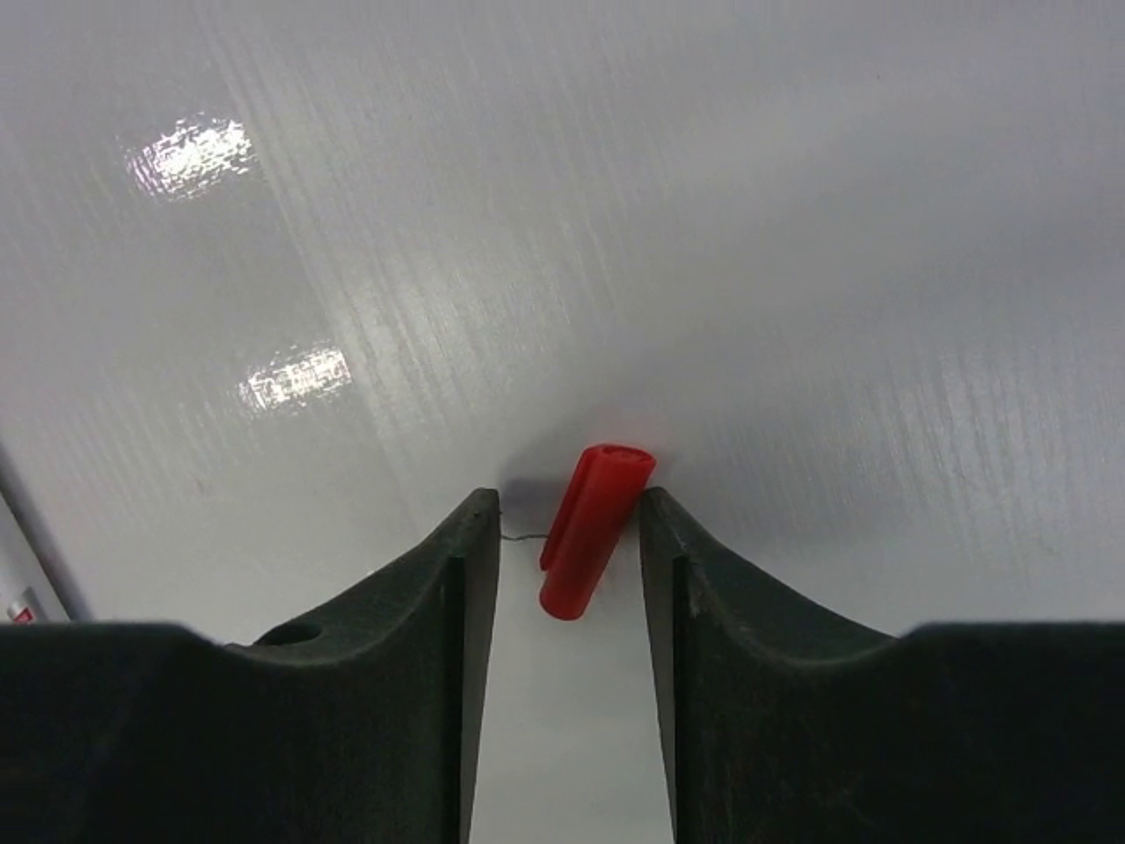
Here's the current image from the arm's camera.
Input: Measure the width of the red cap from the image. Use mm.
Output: 14 mm
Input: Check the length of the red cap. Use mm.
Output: 40 mm
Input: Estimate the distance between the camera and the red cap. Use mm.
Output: 142 mm
